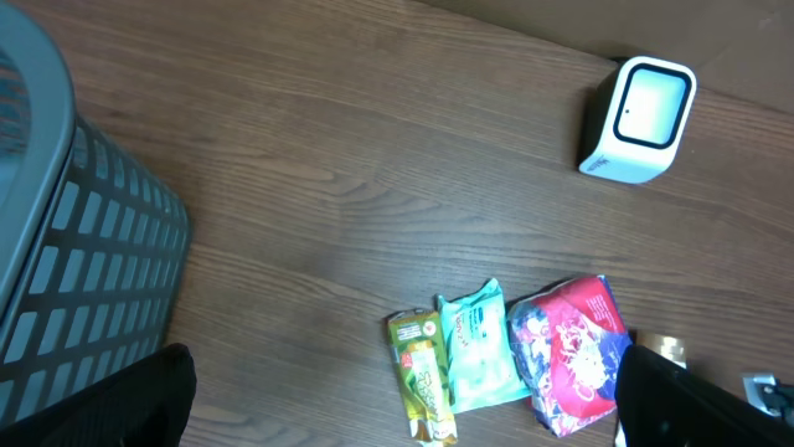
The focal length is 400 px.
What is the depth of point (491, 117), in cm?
50.8
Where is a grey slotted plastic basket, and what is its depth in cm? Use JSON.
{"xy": [94, 225], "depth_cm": 25.0}
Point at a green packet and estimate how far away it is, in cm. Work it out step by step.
Position in the image: (414, 324)
Edge pixels: (400, 383), (446, 374)
Apparent size = sqrt((446 - 400)^2 + (383 - 374)^2) = 47 px
True size: about 4.9 cm
Depth = focal length * true size / apparent size = 400 * 4.9 / 47 = 41.7 cm
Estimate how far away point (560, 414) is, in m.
0.40
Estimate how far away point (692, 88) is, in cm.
43.9
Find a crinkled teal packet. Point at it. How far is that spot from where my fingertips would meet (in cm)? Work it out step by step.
Where the fingertips would meet: at (394, 367), depth: about 9.5 cm
Crinkled teal packet: at (486, 384), depth: about 43.1 cm
Ahead = object depth - fingertip depth = 43.1 - 9.5 = 33.6 cm
Right of the fingertips: about 9.5 cm
Down from the fingertips: about 13.7 cm
Straight-line distance = sqrt(ahead^2 + right^2 + down^2) = sqrt(33.6^2 + 9.5^2 + 13.7^2) = 37.5 cm
